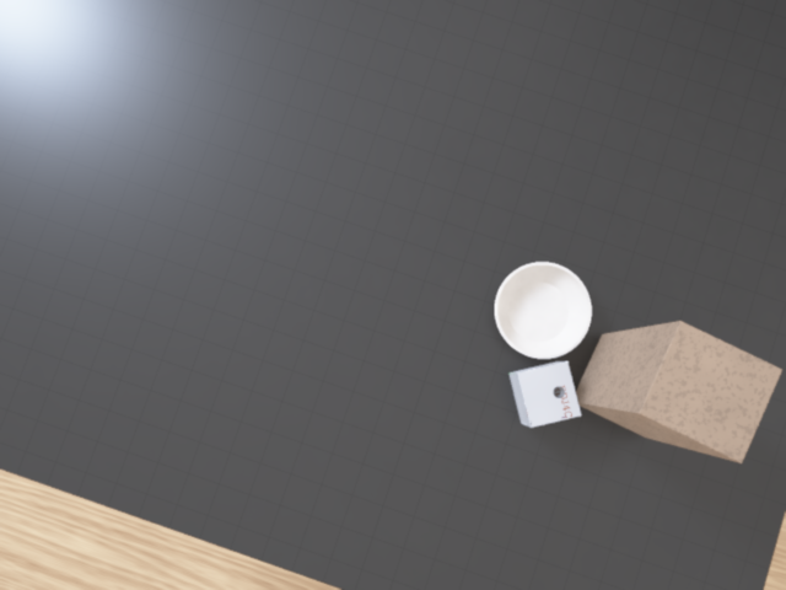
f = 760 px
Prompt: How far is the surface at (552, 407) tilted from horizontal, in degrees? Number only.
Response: 0

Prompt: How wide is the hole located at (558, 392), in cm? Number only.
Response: 1.3

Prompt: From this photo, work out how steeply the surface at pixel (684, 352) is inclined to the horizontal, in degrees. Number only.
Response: 0

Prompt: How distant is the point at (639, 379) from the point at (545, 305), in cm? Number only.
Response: 22.8

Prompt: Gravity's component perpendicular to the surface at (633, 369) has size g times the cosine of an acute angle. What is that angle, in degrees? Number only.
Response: 90

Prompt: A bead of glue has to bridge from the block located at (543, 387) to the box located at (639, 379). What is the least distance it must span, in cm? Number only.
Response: 0.7

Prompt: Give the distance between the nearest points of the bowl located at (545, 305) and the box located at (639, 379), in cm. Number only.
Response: 2.5

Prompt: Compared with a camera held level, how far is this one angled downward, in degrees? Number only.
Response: 84

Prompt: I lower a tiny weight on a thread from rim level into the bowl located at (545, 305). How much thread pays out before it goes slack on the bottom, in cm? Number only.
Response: 2.8

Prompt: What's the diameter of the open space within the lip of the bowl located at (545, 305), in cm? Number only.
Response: 10.7

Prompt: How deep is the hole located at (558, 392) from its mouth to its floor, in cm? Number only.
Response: 2.1

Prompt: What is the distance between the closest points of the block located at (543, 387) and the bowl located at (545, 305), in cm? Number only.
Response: 0.7

